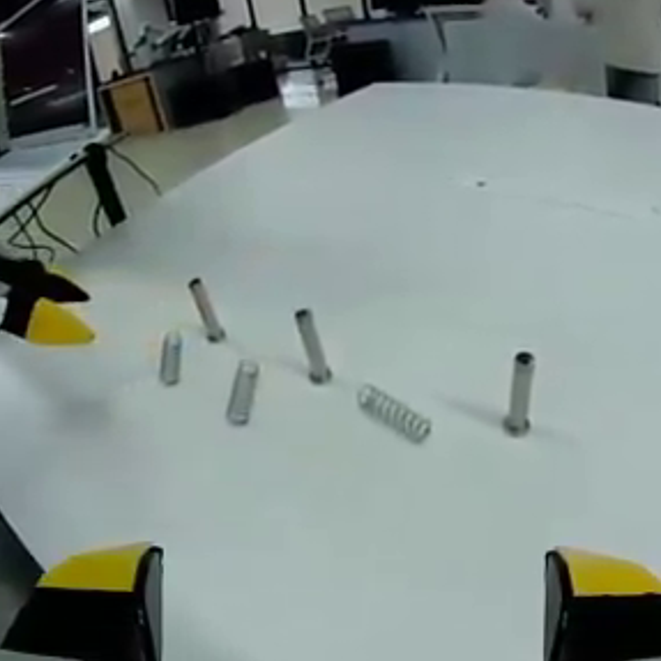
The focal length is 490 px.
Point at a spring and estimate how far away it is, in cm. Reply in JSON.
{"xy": [378, 404], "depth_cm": 31.7}
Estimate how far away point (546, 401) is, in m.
0.298
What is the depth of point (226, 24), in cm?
491.6
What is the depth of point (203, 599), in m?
0.233
